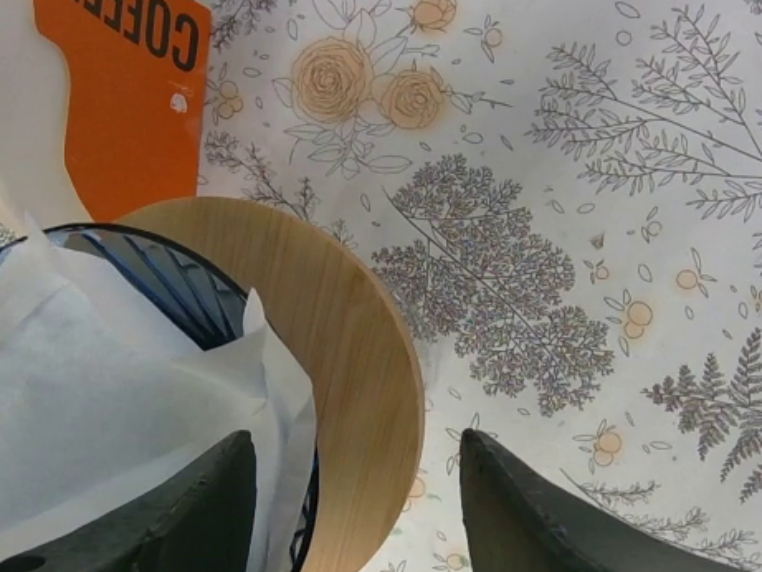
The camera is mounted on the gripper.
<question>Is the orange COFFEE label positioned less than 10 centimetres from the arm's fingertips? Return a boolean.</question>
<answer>False</answer>
